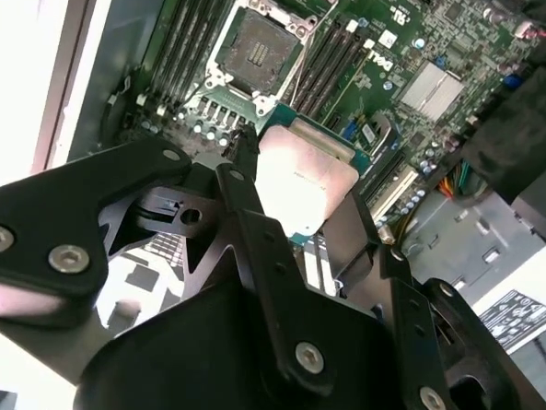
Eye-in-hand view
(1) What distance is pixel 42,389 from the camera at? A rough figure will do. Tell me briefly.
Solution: Roughly 6 cm.
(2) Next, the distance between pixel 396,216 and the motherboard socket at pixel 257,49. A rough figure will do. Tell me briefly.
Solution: Approximately 24 cm.
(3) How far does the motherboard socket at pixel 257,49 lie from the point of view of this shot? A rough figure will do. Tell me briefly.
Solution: I'd estimate 33 cm.
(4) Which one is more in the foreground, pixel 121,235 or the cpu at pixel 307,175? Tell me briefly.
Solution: The nearer one is pixel 121,235.
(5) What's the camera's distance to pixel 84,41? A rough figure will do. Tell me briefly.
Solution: Its depth is about 19 cm.
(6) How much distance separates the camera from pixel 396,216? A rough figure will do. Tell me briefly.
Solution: The depth is 42 cm.
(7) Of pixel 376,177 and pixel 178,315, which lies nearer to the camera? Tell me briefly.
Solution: Going with pixel 178,315.
